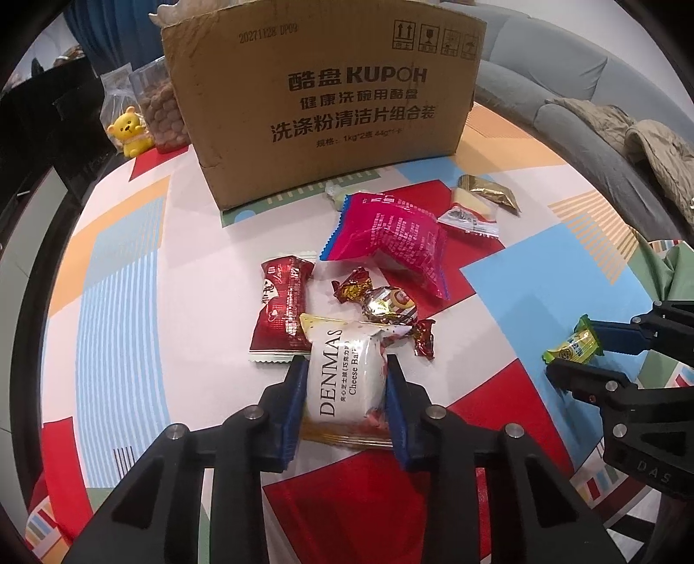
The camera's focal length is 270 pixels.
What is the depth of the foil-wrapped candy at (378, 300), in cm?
13.6
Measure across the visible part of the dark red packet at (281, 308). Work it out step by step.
Physical size ~ 5.6 cm
Opposite edges: (279, 362), (283, 256)
Apparent size = sqrt((283 - 279)**2 + (362 - 256)**2) = 106 px
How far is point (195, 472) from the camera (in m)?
0.058
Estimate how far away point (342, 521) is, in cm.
8.9
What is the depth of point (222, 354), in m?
0.133
